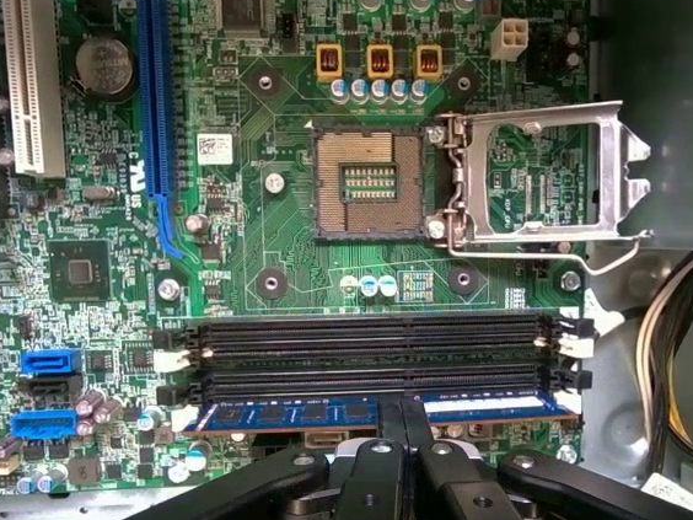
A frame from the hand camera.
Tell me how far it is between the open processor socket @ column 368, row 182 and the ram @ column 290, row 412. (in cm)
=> 9.0 cm
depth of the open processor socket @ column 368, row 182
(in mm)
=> 186 mm
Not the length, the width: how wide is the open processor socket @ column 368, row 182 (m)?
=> 0.040 m
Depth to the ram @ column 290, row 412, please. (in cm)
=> 17.7 cm
